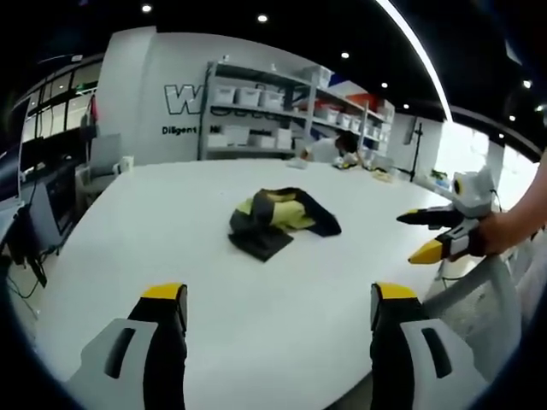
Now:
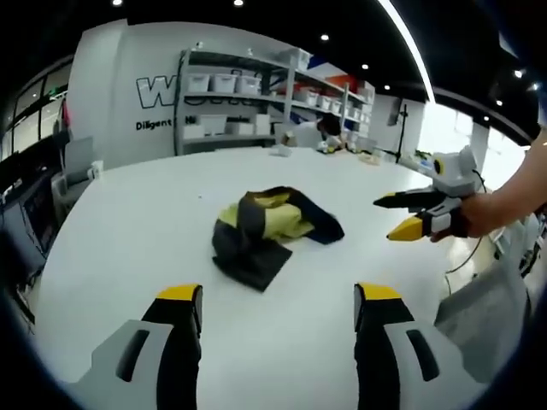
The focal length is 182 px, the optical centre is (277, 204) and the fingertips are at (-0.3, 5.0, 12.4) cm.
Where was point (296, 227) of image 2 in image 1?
[299, 220]
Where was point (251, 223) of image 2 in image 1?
[262, 211]
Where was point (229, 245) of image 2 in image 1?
[243, 225]
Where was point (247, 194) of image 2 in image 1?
[261, 190]
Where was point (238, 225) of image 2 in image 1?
[252, 212]
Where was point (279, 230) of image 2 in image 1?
[285, 220]
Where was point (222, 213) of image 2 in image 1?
[240, 205]
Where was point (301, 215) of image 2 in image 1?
[304, 211]
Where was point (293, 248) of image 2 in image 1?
[295, 236]
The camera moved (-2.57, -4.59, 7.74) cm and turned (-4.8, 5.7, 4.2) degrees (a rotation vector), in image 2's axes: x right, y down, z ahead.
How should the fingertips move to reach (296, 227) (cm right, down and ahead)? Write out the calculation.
Match in image 1: (299, 220)
Lens distortion: small
With the camera's turn undone = (299, 220) rotated by (4.8, -5.7, -4.2) degrees = (281, 204)
Disparity in y = 204 − 227 = -23 px
Pixels from centre = 204 − 204 = 0 px
Depth = (focal length × move down − pixels from centre × move ahead) ÷ disparity = (182 × (-4.59) − 0 × 7.74) ÷ (-23) = (-835.38 − 0) ÷ (-23) = -835.38 ÷ (-23) = 36.3 cm
Right of the camera = (x − centre x) × depth ÷ focal length = (296 − 277) × 36.3 ÷ 182 = 3.8 cm
Down from the camera = (y − centre y) × depth ÷ focal length = (227 − 204) × 36.3 ÷ 182 = 4.6 cm
From the fingertips = (right, down, depth) − fingertips = (3.8, 4.6, 36.3) − (-0.3, 5.0, 12.4) = (4.1, -0.4, 23.9) cm
Between the fingers? no
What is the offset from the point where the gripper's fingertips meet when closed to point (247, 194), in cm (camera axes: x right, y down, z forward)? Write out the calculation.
Match in image 1: (261, 190)
Lens distortion: small
With the camera's turn undone = (261, 190) rotated by (4.8, -5.7, -4.2) degrees = (241, 176)
Disparity in y = 176 − 194 = -18 px
Pixels from centre = 176 − 204 = -28 px
Depth = (focal length × move down − pixels from centre × move ahead) ÷ disparity = (182 × (-4.59) − (-28) × 7.74) ÷ (-18) = (-835.38 − (-216.72)) ÷ (-18) = -618.66 ÷ (-18) = 34.4 cm
Right of the camera = (x − centre x) × depth ÷ focal length = (247 − 277) × 34.4 ÷ 182 = -5.7 cm
Down from the camera = (y − centre y) × depth ÷ focal length = (194 − 204) × 34.4 ÷ 182 = -1.9 cm
From the fingertips = (right, down, depth) − fingertips = (-5.7, -1.9, 34.4) − (-0.3, 5.0, 12.4) = (-5.4, -6.9, 22.0) cm
Between the fingers? no
